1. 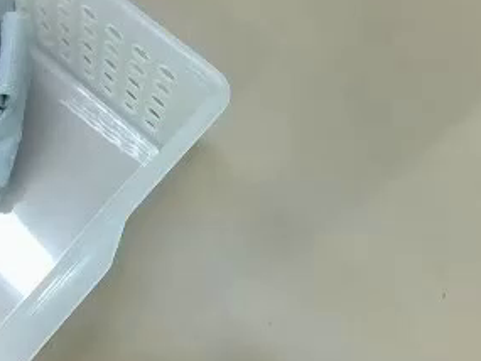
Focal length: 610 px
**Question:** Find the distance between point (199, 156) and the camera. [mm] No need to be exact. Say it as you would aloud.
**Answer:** two hundred seventy-four millimetres

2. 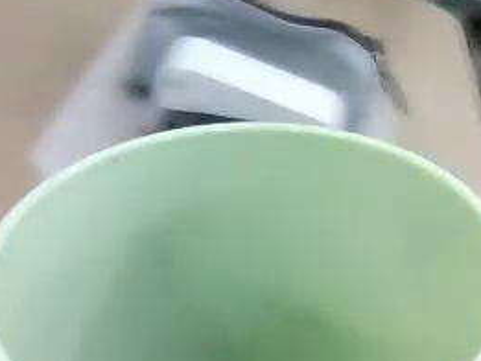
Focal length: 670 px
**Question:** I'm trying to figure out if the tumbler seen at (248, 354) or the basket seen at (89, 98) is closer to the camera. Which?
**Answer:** the tumbler

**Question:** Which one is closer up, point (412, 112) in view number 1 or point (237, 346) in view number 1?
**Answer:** point (237, 346) in view number 1

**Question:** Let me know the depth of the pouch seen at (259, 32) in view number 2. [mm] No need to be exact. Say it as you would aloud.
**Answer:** five hundred eight millimetres

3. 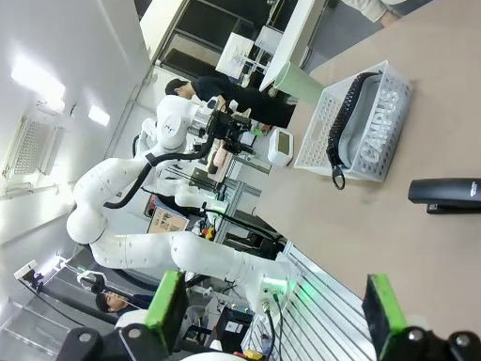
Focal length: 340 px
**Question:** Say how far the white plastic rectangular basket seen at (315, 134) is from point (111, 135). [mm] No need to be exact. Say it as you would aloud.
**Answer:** five thousand two hundred forty-four millimetres

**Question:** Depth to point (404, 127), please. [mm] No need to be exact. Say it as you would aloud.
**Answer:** five hundred forty-two millimetres

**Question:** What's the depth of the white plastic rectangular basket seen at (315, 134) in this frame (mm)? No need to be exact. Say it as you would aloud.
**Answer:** eight hundred three millimetres

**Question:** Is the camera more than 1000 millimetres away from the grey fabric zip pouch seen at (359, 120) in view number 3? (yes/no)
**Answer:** no

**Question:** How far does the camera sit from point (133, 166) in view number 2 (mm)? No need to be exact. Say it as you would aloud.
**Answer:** one hundred twenty-one millimetres

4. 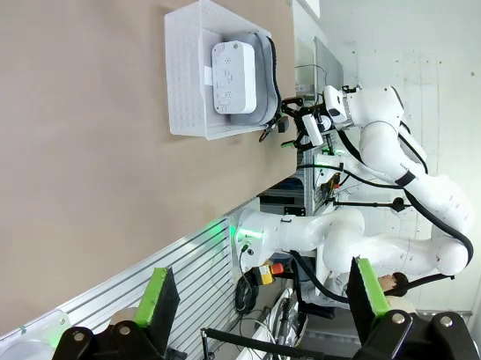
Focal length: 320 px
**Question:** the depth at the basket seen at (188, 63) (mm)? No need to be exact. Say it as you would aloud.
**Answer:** four hundred forty-four millimetres

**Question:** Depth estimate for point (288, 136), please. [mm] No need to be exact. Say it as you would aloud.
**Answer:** one thousand twenty-four millimetres

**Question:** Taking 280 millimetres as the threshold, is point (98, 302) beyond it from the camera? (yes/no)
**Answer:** yes

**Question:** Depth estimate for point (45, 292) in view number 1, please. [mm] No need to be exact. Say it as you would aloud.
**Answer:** one hundred seventy-six millimetres

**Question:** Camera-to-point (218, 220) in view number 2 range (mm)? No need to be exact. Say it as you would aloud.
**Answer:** one hundred thirty-three millimetres

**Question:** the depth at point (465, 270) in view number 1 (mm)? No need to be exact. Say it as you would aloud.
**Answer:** two hundred ninety millimetres

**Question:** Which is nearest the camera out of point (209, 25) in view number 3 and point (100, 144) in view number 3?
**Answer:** point (100, 144) in view number 3

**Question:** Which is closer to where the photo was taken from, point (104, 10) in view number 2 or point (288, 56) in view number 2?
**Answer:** point (288, 56) in view number 2

